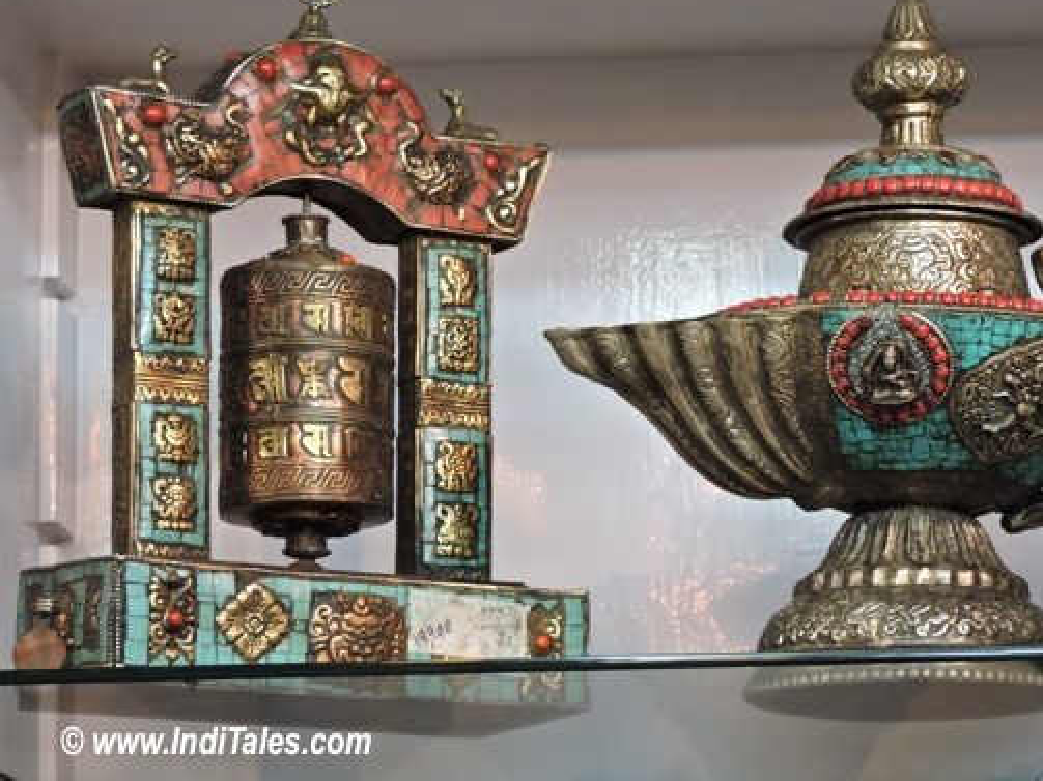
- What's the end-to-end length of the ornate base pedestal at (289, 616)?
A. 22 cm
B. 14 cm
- A
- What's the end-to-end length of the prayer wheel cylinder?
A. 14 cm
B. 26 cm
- A
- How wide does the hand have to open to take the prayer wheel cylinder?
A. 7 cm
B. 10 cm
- A
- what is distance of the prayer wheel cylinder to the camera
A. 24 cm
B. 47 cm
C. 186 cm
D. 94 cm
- C
